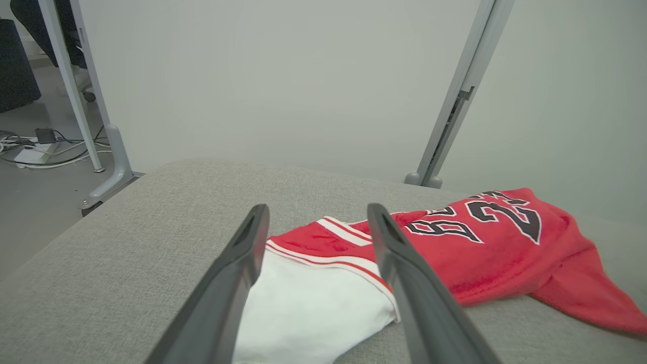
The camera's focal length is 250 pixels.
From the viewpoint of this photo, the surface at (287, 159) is 75.9cm away.
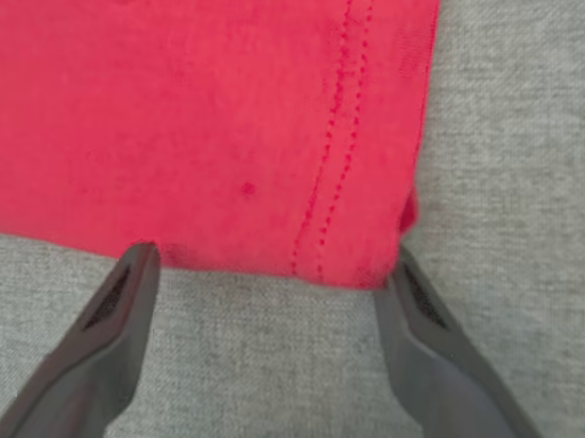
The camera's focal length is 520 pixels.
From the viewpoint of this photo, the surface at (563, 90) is 10.0cm away.
